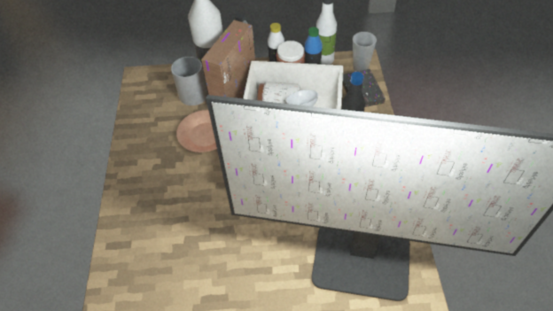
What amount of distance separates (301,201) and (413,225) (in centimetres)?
22.7

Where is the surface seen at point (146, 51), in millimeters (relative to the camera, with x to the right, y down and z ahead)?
(-701, -560, 2646)

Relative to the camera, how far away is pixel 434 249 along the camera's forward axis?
1884 mm

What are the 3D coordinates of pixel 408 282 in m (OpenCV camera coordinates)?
(0.301, 0.288, 1.097)

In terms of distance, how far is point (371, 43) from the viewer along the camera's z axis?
1.478 m

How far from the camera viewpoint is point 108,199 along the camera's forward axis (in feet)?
4.171

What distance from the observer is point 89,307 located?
43.23 inches

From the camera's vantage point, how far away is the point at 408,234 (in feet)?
3.264

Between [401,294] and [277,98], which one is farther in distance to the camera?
[277,98]

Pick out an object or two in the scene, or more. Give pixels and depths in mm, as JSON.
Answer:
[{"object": "bottle", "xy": [313, 47], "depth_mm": 1421}, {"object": "cup", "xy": [362, 52], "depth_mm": 1448}, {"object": "monitor", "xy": [390, 184], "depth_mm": 869}]

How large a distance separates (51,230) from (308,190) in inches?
57.90

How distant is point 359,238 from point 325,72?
527mm

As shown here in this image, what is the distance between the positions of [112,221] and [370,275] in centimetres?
65.1

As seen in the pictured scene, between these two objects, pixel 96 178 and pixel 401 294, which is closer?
pixel 401 294

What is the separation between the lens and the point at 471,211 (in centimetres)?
88.8

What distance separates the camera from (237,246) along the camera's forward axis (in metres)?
1.175

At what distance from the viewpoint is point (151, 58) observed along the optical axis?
8.563ft
